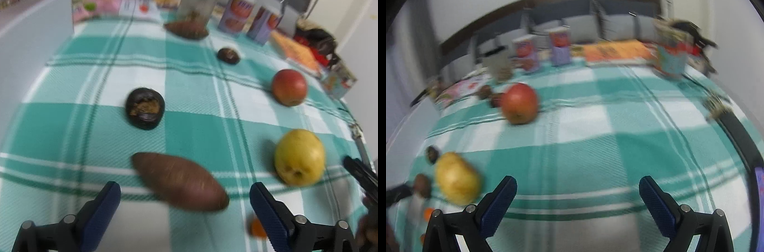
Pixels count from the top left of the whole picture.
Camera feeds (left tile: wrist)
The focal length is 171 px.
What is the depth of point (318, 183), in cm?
19.4
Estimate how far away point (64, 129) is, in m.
0.146
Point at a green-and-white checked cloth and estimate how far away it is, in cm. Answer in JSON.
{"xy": [57, 130], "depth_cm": 14.3}
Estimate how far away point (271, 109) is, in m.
0.247
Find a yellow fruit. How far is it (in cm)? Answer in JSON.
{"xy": [299, 157], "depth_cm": 14.4}
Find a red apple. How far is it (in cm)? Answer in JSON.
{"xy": [289, 87], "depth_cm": 22.7}
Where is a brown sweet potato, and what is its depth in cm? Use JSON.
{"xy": [180, 183], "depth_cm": 11.6}
